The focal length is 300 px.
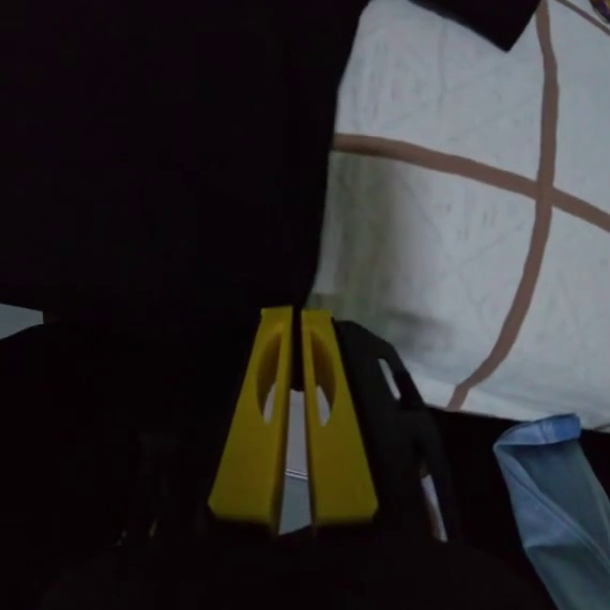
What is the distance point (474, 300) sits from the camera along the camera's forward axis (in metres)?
0.222

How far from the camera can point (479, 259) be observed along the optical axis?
211 mm

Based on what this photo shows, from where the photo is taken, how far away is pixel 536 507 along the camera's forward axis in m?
0.221

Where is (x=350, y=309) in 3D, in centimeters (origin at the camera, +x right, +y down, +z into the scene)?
(3.8, 0.4, 25.4)

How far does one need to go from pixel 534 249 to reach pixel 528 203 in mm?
35

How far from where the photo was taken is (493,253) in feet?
0.677

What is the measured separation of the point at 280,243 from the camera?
23.8 cm

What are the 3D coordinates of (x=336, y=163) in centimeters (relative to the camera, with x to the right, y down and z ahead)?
(2.4, -11.0, 22.3)

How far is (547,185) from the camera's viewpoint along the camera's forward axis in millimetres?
182

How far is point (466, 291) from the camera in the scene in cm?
22.2

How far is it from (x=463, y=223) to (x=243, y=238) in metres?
0.167

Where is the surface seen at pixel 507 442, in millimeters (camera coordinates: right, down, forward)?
(244, 153, 287)

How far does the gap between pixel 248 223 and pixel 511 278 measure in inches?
8.31

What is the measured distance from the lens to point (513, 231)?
19.8 centimetres

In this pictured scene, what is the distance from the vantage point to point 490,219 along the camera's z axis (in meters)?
0.200
